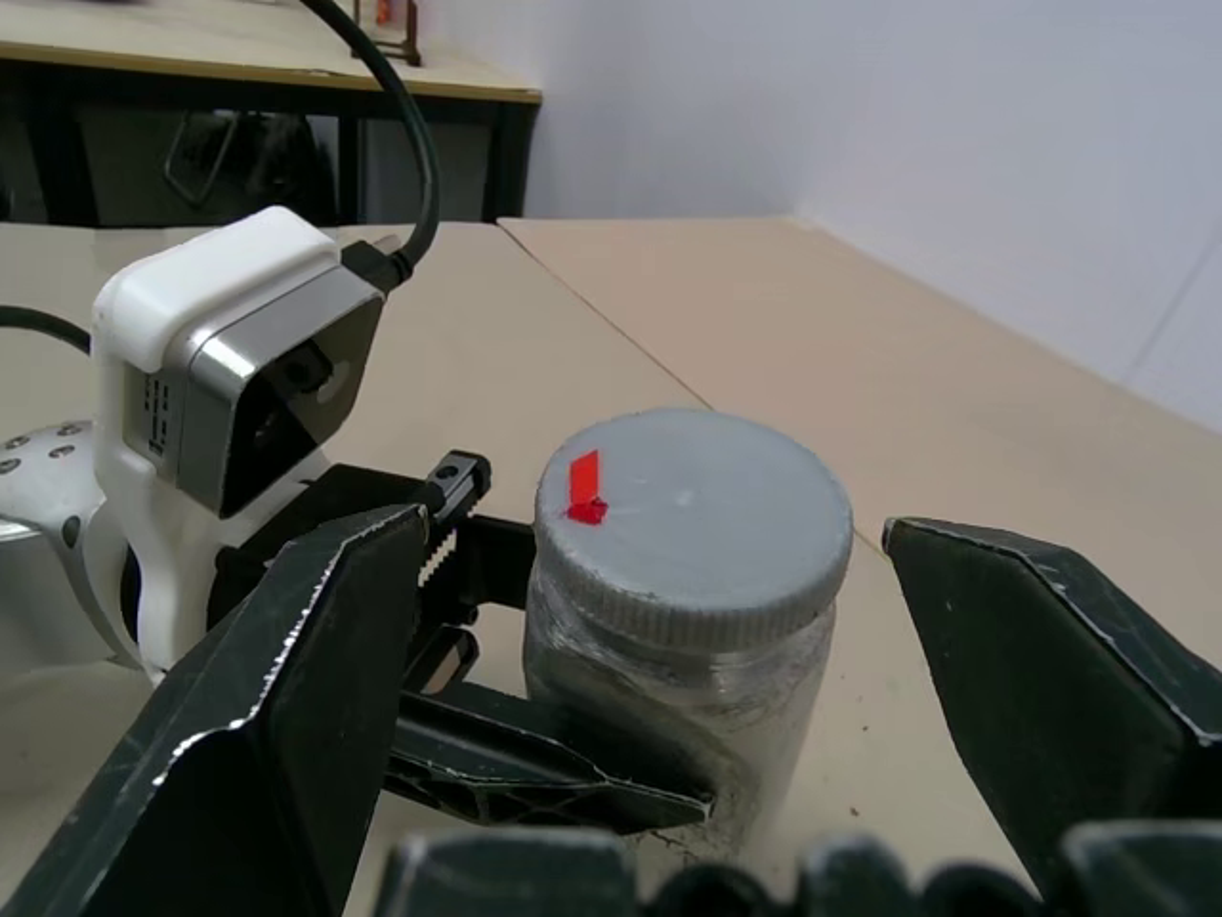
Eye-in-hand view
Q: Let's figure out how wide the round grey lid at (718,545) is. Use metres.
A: The round grey lid at (718,545): about 0.045 metres.
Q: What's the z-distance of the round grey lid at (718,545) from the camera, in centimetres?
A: Close to 10.6 centimetres.
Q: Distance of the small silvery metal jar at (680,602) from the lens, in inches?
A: Roughly 3.8 inches from the viewpoint.
